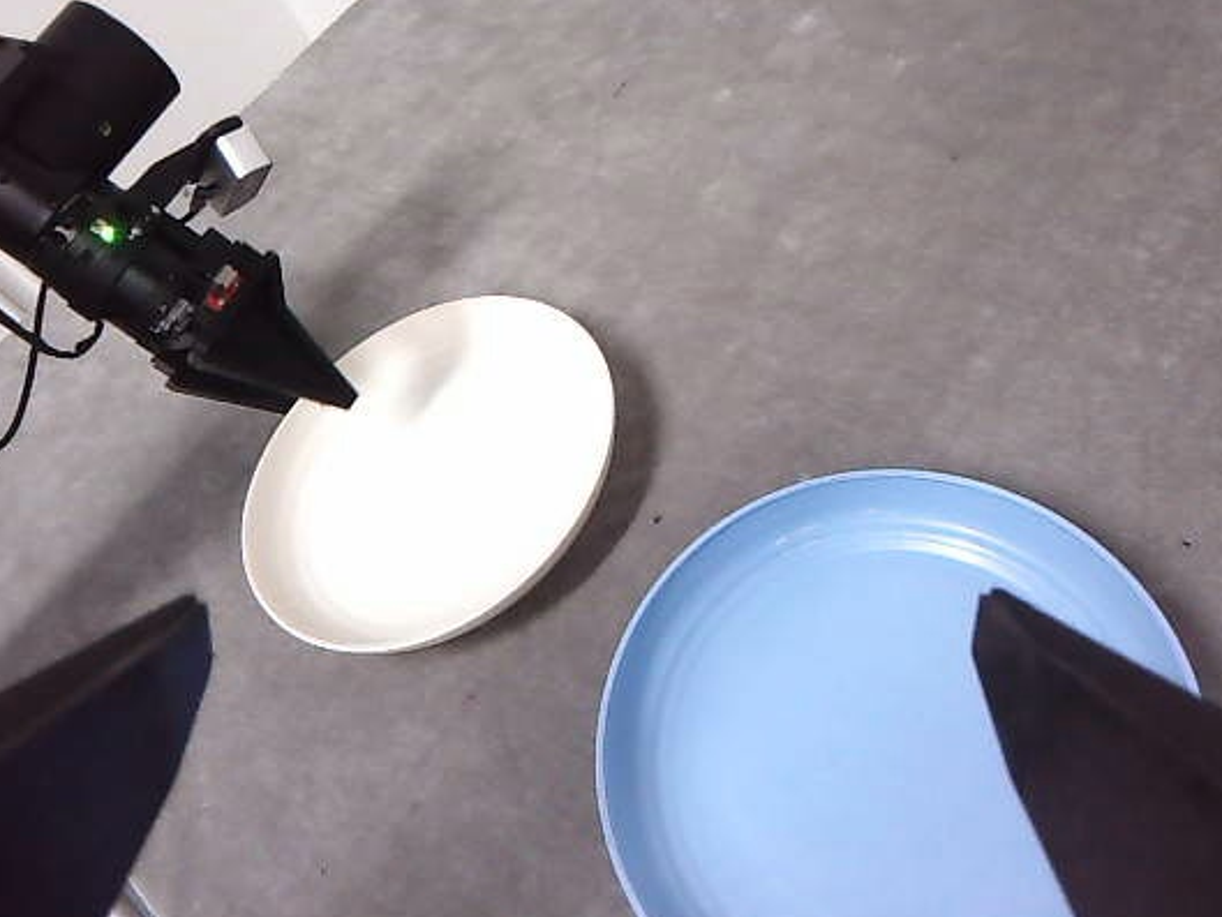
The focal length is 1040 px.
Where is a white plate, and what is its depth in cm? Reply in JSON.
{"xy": [405, 511], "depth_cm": 51.0}
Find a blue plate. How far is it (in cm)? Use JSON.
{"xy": [800, 765], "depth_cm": 36.9}
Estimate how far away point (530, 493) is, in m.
0.483
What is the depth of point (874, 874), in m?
0.341
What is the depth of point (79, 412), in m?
0.673
